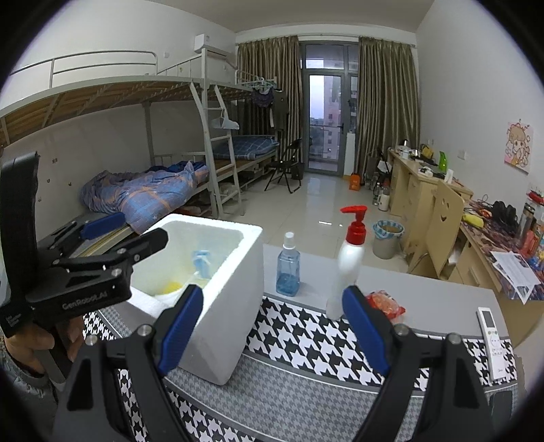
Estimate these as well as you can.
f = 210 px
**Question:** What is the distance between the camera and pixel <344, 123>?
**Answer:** 125.3 inches.

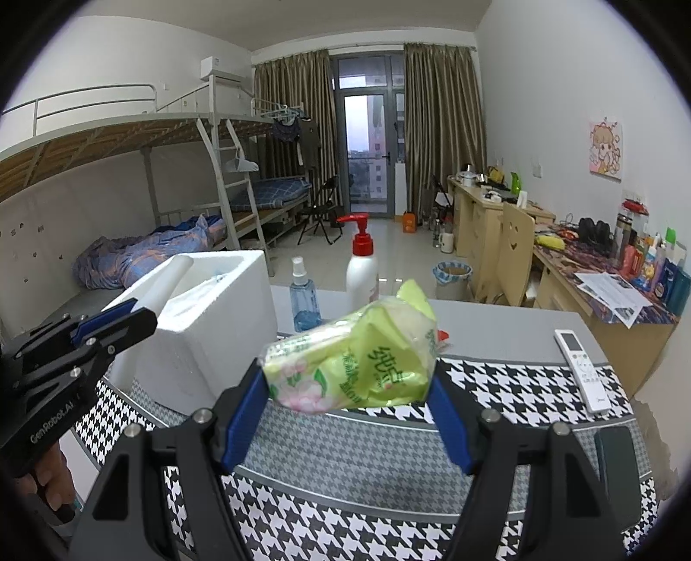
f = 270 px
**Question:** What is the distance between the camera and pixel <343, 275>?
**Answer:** 90.8 inches.

